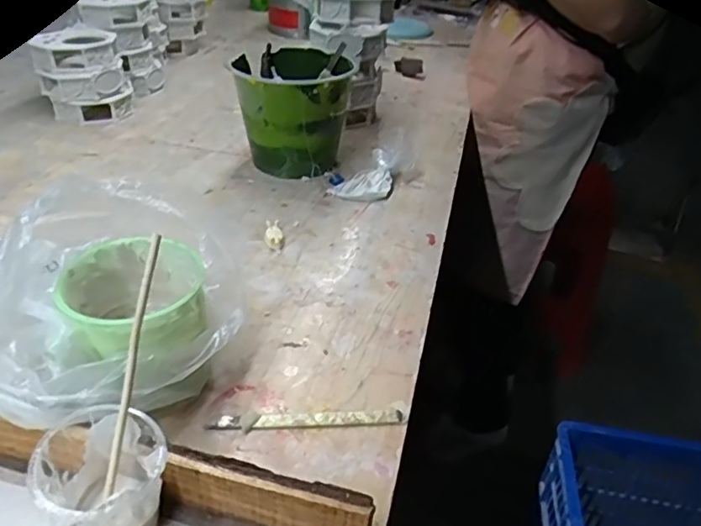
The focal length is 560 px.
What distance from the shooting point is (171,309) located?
38.0 centimetres

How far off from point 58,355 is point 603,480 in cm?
98.2

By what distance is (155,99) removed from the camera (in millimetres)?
923

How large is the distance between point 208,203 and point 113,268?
243 millimetres

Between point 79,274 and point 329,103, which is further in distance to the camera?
point 329,103

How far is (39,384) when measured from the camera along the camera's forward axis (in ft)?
1.141

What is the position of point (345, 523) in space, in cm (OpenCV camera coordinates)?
(-0.3, 15.2, 32.8)

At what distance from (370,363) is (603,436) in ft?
2.157

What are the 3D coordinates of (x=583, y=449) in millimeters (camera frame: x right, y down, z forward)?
(406, 326, 978)

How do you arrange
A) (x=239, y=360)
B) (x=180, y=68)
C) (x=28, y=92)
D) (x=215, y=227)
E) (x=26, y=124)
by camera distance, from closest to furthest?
(x=239, y=360) → (x=215, y=227) → (x=26, y=124) → (x=28, y=92) → (x=180, y=68)

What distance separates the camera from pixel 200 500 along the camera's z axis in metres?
0.348

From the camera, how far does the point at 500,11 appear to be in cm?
86.0

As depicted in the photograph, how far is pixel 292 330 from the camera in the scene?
0.508 m

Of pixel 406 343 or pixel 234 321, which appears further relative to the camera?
pixel 406 343

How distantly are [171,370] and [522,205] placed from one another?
776 mm

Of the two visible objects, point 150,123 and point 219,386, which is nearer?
point 219,386

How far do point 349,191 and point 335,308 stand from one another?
0.213 metres

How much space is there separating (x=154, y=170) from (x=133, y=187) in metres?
0.293

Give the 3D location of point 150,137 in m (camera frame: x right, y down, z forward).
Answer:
(-0.288, -0.181, 0.809)

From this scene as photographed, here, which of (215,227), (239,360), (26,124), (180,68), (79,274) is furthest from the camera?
(180,68)

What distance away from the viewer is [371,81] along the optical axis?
0.847 metres

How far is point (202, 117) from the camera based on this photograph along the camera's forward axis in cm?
88.9

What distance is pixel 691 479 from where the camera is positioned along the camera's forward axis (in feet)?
3.206
